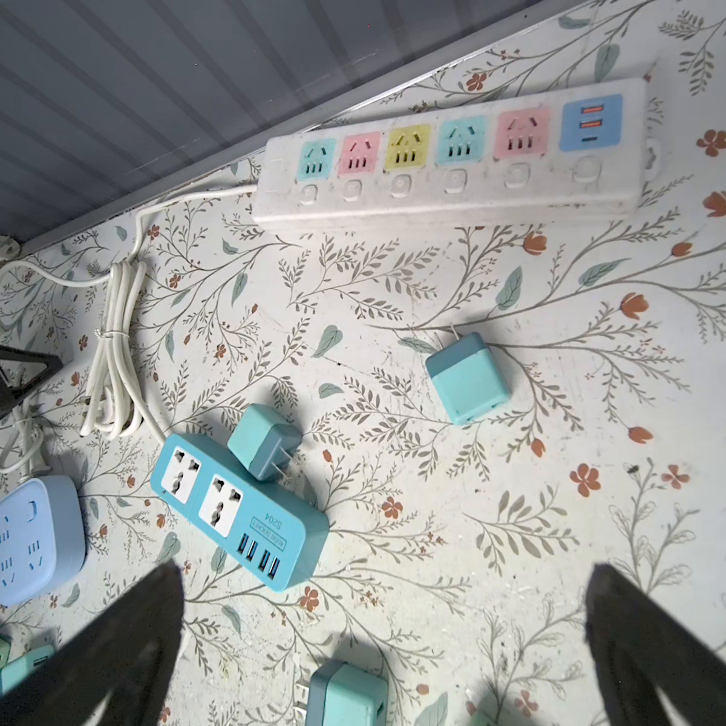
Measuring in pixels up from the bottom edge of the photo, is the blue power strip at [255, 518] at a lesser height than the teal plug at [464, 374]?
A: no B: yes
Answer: B
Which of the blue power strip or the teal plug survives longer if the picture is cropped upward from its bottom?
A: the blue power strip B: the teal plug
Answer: B
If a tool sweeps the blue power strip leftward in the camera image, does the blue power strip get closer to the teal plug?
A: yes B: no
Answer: B
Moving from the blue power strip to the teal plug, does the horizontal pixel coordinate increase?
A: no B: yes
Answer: B
